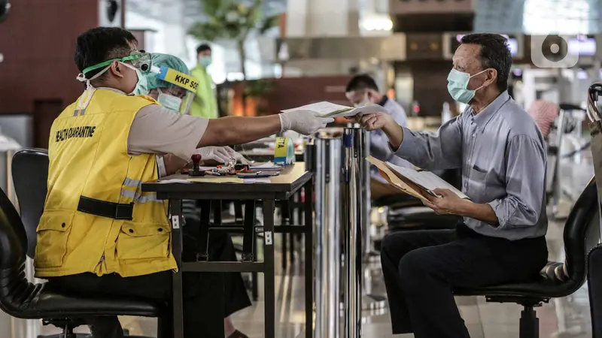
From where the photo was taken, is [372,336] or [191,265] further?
[372,336]

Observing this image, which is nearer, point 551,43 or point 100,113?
point 100,113

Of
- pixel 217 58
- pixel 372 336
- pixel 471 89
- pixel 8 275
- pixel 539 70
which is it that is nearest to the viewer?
pixel 8 275

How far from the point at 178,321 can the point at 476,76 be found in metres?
1.35

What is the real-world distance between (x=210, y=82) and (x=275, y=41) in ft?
16.9

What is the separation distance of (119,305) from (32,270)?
128 centimetres

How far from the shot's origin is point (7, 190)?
3430mm

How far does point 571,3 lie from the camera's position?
1767 cm

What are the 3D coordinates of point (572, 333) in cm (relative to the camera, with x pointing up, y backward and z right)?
(-78, -365, 129)

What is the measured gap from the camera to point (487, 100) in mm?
2762

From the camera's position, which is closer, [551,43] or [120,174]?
[120,174]

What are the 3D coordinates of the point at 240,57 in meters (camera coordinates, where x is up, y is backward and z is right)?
(2.21, -15.13, -1.20)

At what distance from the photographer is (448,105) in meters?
12.7

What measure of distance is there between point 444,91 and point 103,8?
612 cm

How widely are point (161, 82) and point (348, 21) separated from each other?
11.8m

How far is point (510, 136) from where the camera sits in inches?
101

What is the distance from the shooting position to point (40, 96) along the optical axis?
35.5 feet

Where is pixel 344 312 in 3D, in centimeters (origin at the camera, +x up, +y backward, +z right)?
(-49, -259, 15)

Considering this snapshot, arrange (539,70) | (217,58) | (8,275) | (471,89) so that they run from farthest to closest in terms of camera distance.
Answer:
(217,58)
(539,70)
(471,89)
(8,275)

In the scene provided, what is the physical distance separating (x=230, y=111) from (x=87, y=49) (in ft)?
34.5

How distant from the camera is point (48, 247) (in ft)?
7.56

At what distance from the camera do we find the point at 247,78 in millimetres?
13523

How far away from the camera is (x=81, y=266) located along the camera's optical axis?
226 cm
